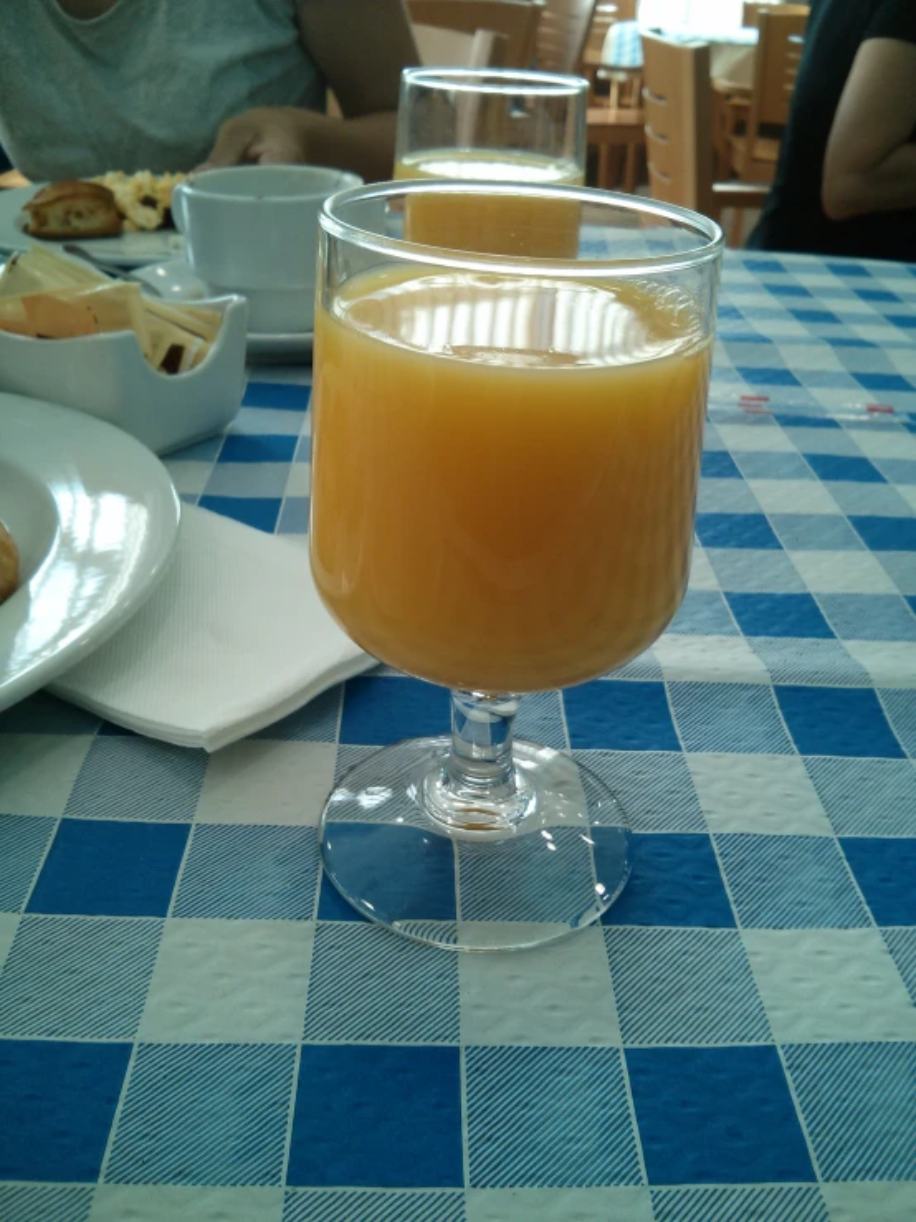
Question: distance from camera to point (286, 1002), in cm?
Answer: about 39.2cm

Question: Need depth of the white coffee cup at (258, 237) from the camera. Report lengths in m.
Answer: about 0.603m

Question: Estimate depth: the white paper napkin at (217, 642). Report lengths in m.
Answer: about 0.458m

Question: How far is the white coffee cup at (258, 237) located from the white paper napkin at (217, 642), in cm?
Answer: about 20.8cm

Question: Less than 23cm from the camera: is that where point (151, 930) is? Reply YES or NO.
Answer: NO

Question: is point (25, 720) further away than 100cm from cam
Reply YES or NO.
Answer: NO

